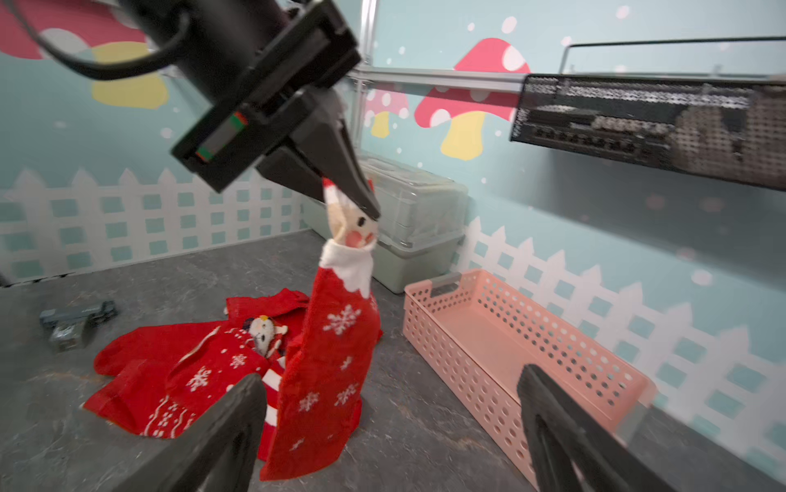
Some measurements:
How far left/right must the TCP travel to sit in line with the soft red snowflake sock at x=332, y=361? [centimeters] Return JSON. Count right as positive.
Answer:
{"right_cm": -3.3}
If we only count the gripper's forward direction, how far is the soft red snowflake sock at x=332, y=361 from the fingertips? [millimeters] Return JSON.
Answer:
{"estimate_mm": 54}
